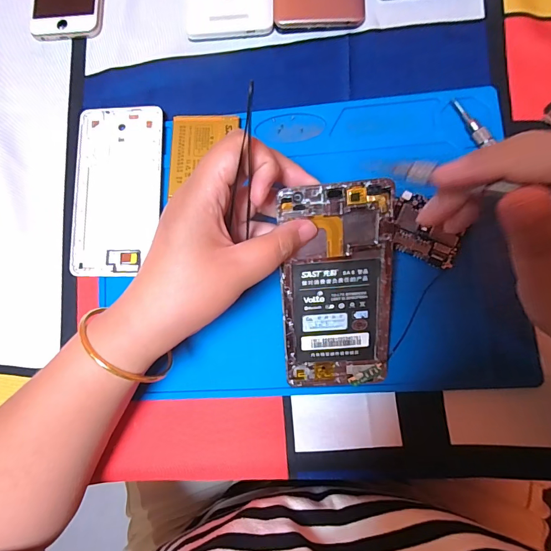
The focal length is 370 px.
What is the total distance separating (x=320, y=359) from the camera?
272 mm

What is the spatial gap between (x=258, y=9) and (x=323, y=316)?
264 mm

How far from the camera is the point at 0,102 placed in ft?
1.004

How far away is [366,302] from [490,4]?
0.271m

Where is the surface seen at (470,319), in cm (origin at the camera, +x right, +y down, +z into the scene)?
(13.6, 3.3, 28.9)

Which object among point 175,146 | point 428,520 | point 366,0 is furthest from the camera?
point 366,0

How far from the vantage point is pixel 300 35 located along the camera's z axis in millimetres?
330

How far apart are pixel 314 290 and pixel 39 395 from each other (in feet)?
0.604

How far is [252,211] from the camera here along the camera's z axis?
0.248 meters

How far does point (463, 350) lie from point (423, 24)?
267 millimetres

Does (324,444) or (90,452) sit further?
(324,444)

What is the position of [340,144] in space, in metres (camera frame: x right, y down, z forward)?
(0.048, -0.104, 0.316)

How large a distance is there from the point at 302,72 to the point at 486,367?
27.0 centimetres

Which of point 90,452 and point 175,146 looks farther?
point 175,146

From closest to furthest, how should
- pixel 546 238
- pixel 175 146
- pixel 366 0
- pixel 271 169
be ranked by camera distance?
1. pixel 546 238
2. pixel 271 169
3. pixel 175 146
4. pixel 366 0

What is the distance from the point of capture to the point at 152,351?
0.662 ft

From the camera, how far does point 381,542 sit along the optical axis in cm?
25.9

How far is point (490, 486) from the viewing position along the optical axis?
44.8 centimetres

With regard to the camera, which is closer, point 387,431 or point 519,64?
point 387,431

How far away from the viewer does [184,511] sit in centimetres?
40.4

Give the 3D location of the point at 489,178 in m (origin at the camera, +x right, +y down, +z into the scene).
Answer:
(0.086, -0.039, 0.172)

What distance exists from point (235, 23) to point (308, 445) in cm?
34.4

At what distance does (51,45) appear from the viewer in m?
0.322
